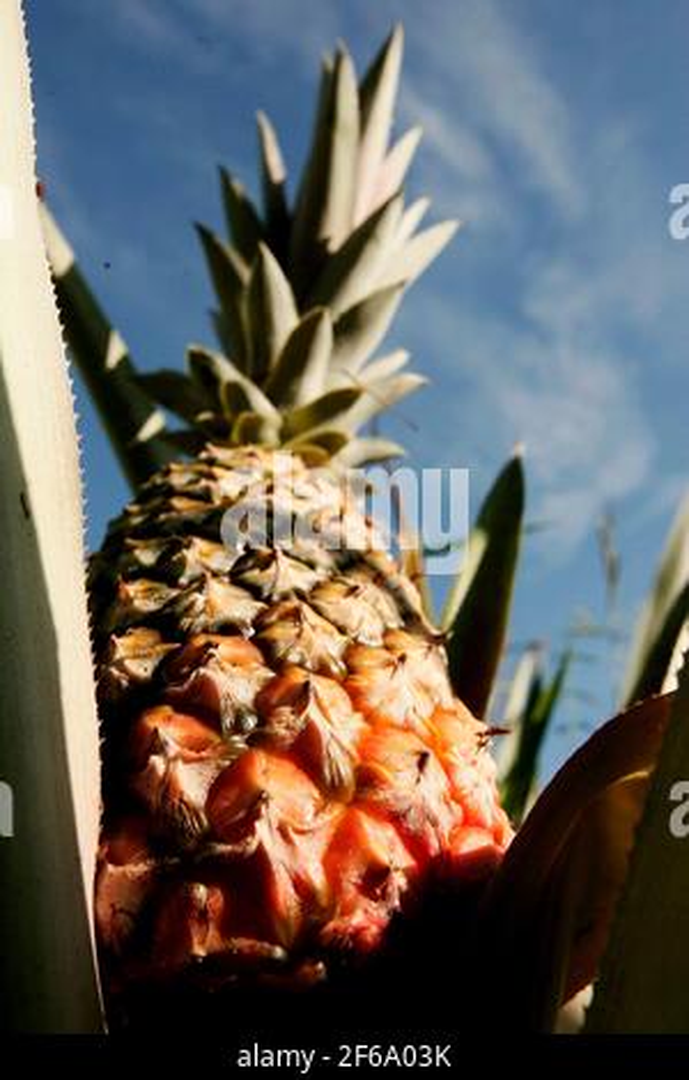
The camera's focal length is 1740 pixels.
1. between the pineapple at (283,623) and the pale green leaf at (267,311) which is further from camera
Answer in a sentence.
That would be the pale green leaf.
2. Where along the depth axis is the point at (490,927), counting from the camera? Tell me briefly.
About 39.6 cm from the camera.
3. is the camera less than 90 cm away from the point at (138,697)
yes
